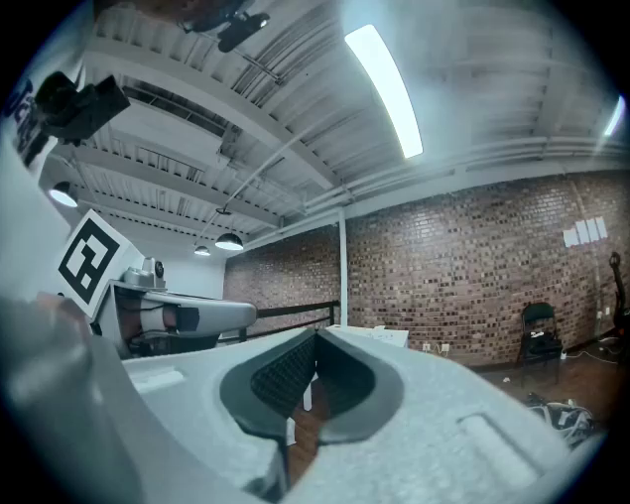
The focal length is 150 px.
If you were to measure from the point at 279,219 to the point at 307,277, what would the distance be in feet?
5.49

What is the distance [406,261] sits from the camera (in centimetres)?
185.4

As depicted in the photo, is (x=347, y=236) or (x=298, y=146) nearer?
(x=298, y=146)

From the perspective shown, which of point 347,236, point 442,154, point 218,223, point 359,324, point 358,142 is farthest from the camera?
point 218,223

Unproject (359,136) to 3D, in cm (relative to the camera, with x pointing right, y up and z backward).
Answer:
(55.9, 146.3, -158.6)

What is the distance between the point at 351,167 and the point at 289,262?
7.407 feet

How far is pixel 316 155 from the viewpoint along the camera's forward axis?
192.9 centimetres

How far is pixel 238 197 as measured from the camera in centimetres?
283.0

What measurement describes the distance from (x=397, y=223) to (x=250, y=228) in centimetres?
397.9

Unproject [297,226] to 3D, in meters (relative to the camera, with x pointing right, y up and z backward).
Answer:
(-0.401, 0.569, -3.339)

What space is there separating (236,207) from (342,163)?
2.16 metres

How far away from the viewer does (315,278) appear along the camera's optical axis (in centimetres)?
275.3

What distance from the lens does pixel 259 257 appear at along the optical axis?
412.4cm

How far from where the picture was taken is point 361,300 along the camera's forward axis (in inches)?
84.38

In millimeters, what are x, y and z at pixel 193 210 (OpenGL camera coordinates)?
(-3054, 1043, -3146)

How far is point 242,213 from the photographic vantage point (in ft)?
9.42

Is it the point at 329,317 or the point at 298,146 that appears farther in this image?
the point at 329,317

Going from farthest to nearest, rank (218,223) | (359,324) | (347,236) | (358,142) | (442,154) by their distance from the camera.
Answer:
(218,223), (347,236), (359,324), (358,142), (442,154)

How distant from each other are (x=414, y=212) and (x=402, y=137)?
3.896ft

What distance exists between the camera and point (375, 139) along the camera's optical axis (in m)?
1.60

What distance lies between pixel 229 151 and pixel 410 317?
3339mm

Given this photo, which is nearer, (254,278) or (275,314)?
(275,314)

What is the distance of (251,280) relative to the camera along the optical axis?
4.20 metres
